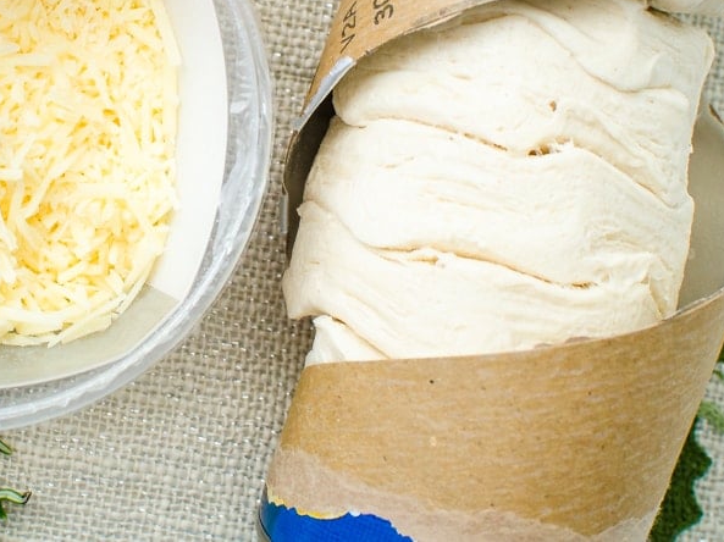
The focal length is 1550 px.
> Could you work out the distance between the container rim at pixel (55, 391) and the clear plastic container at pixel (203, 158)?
5.2 cm.
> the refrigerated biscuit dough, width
6.0 cm.
